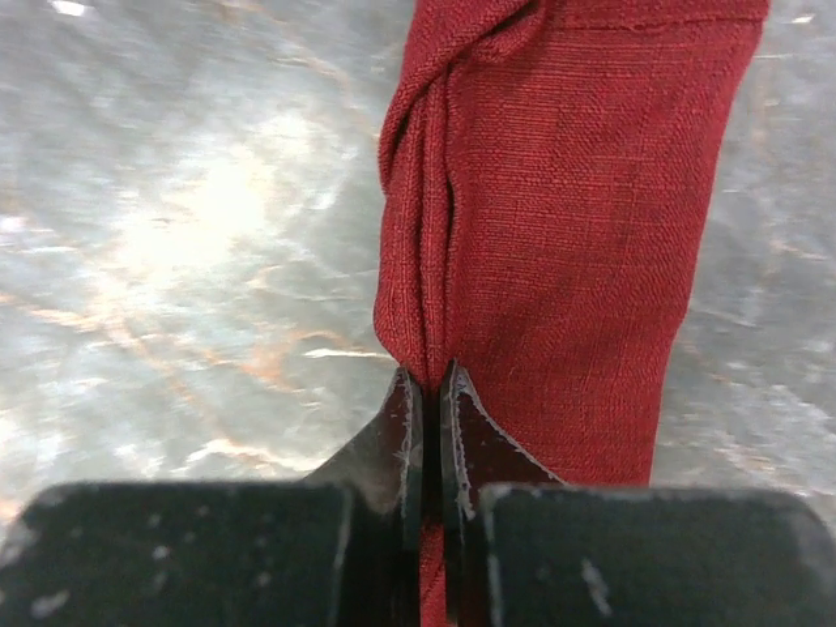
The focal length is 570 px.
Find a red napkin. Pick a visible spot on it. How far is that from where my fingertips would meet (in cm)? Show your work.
Where the fingertips would meet: at (435, 379), depth ≈ 15.0 cm
Red napkin: at (557, 116), depth ≈ 15.0 cm
Ahead = object depth − fingertip depth = 15.0 − 15.0 = 0.0 cm
Right of the fingertips ≈ 3.2 cm
Down from the fingertips ≈ -6.9 cm
Straight-line distance = √(ahead² + right² + down²) = √(0.0² + 3.2² + (-6.9)²) = 7.6 cm
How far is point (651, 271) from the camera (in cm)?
15.6
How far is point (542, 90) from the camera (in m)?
0.149
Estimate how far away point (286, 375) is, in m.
0.161
